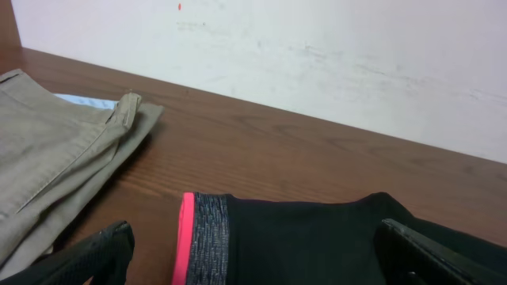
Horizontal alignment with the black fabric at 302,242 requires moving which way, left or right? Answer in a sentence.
In this image, the black fabric at 302,242 sits on the gripper's right.
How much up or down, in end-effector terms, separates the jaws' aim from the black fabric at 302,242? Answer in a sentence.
In the gripper's frame, the black fabric at 302,242 sits relative to its pointing line, up or down, at 161 mm down.
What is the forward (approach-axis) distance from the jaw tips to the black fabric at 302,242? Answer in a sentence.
Depth-wise, along the approach, the black fabric at 302,242 lies in front of the fingers by 145 mm.
